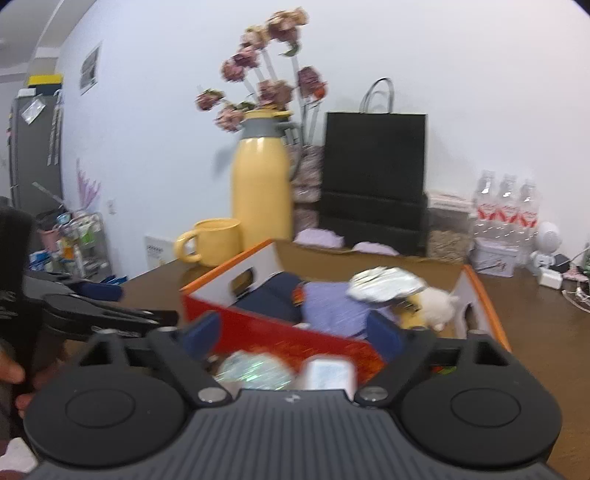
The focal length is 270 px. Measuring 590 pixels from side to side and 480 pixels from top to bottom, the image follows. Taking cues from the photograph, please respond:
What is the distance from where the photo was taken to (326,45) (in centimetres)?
64.2

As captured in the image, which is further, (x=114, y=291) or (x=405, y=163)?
(x=405, y=163)

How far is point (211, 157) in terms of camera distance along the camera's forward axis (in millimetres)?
946

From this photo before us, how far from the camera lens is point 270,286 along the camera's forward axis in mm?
361

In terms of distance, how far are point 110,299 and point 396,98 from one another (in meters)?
0.74

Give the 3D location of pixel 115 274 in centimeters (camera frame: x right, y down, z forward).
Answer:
(-120.7, 18.2, 157.6)

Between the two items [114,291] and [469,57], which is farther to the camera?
[469,57]

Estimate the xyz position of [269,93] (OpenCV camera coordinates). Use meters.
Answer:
(-0.056, -0.346, 0.552)

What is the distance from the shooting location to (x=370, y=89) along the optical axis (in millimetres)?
606

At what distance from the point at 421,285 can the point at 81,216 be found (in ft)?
6.30

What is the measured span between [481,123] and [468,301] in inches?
19.77

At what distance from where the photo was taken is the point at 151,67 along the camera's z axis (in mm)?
976

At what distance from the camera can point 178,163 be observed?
1.03 m

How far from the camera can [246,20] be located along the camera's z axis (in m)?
0.73

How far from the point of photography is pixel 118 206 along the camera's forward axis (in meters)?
1.35

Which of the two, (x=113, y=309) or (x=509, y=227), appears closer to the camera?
(x=113, y=309)

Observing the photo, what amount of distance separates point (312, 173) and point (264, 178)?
0.17 m

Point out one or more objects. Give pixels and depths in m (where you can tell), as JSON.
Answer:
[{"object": "blurred shiny clear container", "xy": [254, 373]}, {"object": "silver foil pack", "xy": [384, 284], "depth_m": 0.271}, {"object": "purple cloth", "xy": [332, 307], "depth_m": 0.302}, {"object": "white plush toy", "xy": [439, 307], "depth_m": 0.315}]
